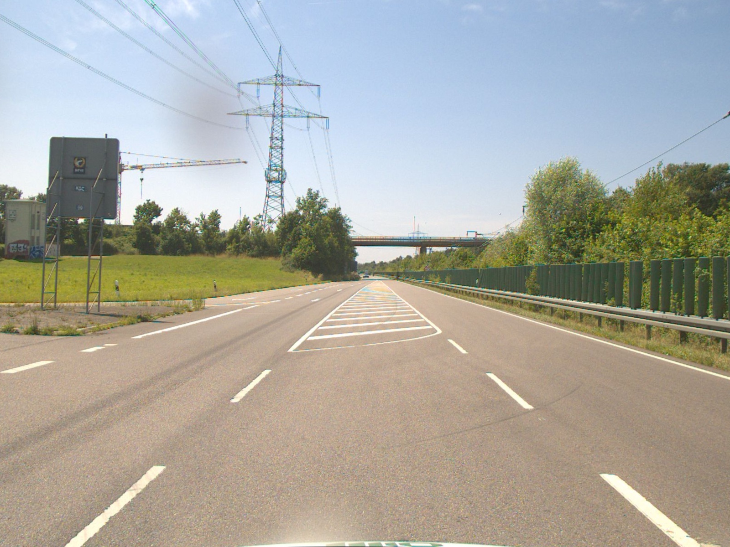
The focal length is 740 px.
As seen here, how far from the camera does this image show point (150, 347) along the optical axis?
14.9 meters

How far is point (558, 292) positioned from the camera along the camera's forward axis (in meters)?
27.8

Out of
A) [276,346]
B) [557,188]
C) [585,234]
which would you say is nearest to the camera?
[276,346]

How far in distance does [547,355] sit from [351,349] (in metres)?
3.85

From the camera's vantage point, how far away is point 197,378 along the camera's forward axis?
1068 centimetres

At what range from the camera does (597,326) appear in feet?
69.5

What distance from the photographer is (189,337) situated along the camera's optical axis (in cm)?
1737

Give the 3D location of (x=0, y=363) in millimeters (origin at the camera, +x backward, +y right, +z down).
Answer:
(-11944, -5977, 1402)

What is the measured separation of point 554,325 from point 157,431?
57.6 feet

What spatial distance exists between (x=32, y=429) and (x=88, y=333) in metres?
11.2

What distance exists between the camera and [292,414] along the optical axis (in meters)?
8.06

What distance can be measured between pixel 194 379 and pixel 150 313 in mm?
13837

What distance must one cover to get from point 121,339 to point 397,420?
1029 centimetres

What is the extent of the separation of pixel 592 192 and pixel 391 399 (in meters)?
33.2

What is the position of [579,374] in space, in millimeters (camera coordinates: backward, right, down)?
(-11686, 3375, 1507)

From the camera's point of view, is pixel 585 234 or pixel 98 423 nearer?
pixel 98 423

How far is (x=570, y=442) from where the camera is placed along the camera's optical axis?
22.4 ft

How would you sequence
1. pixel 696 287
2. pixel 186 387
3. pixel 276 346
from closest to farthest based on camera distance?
1. pixel 186 387
2. pixel 276 346
3. pixel 696 287

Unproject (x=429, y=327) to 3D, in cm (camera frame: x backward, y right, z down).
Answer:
(-2130, 185, 148)

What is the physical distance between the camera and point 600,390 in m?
10.0

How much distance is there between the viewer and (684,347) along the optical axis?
14979mm

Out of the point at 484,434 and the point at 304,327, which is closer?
the point at 484,434
